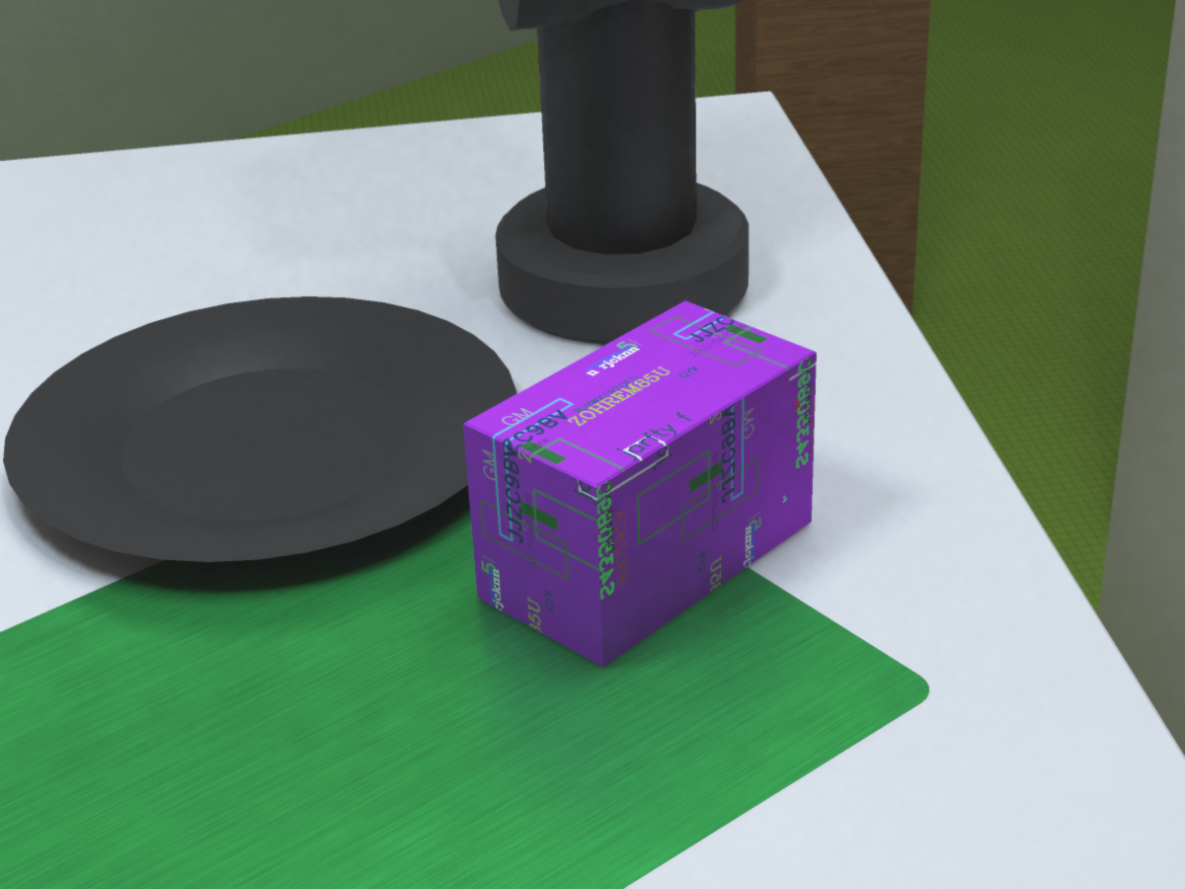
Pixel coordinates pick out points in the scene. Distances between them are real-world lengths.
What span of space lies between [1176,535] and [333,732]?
745 millimetres

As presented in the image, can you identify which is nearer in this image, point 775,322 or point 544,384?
point 544,384

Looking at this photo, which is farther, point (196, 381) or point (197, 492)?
point (196, 381)

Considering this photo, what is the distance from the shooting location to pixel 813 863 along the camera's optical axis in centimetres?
60.5

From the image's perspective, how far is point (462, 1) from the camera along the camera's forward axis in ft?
11.806

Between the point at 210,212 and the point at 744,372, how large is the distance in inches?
16.44

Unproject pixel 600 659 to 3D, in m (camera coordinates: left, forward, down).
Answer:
(-0.003, 0.688, 0.075)

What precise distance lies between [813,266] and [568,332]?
137 millimetres

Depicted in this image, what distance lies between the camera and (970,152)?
10.607ft

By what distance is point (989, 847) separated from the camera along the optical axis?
60.9cm

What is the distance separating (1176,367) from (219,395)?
642 millimetres

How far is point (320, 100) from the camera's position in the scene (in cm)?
347.8

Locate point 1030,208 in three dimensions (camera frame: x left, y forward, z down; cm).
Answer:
(-68.0, 304.3, -36.6)

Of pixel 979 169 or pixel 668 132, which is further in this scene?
pixel 979 169

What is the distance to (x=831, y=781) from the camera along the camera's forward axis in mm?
636

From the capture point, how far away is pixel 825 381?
855 millimetres

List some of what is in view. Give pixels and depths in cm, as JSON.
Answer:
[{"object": "box", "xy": [641, 478], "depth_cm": 66.6}]

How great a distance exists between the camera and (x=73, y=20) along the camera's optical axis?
3.110 metres
